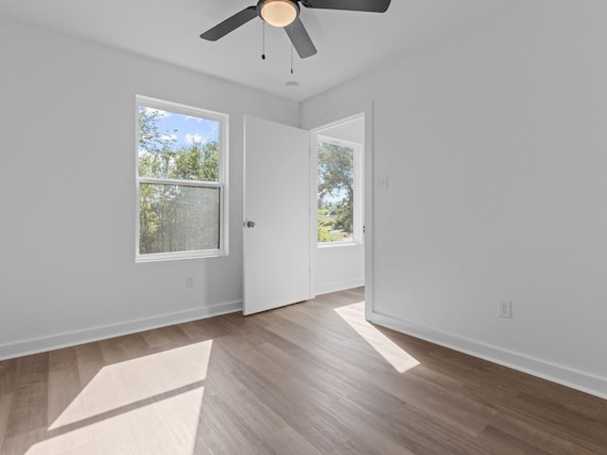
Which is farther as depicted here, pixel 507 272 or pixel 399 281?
pixel 399 281

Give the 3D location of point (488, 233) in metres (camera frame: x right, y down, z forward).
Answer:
(1.36, 0.05, 2.43)

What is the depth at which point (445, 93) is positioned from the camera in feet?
8.77

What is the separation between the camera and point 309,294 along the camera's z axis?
4.06 metres

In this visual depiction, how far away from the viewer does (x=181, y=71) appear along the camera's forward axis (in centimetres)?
326

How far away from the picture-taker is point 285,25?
2.01 m

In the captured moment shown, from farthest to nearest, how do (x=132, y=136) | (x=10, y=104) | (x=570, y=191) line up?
(x=132, y=136) → (x=10, y=104) → (x=570, y=191)

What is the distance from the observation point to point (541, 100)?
215 cm

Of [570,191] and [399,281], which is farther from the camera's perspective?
[399,281]

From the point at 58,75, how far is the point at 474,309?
12.3ft

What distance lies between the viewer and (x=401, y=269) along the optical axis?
3.01 metres

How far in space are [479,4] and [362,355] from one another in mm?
2629

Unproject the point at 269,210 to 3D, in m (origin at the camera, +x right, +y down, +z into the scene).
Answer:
(-0.37, -0.19, 3.63)

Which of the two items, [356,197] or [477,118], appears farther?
[356,197]

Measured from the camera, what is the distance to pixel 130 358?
8.02 feet

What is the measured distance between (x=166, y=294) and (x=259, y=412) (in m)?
1.84

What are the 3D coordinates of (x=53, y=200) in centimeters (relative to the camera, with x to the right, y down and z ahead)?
(-197, -21, 262)

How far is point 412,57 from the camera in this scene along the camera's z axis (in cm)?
290

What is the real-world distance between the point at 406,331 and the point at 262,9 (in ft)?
8.84

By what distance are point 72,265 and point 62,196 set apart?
22.3 inches

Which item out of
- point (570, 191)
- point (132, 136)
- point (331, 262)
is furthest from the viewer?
point (331, 262)

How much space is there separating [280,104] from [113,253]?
2479mm

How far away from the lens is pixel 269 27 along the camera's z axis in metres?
2.55
